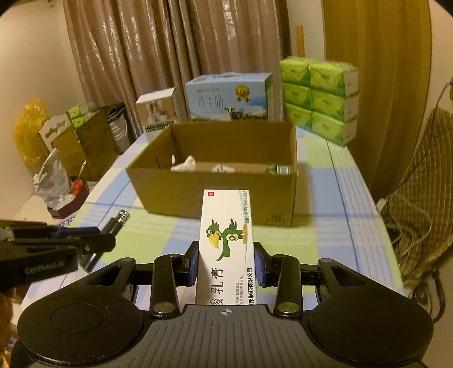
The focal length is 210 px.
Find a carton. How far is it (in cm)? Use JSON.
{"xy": [225, 279], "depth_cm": 11.9}
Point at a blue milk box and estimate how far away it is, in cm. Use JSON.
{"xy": [227, 96], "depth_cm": 61.6}
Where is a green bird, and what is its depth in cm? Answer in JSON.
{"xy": [230, 234], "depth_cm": 13.7}
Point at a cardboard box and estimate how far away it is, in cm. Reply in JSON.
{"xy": [166, 192], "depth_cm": 41.8}
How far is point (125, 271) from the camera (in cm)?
7.8
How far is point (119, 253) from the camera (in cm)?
40.4
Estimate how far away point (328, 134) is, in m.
0.615
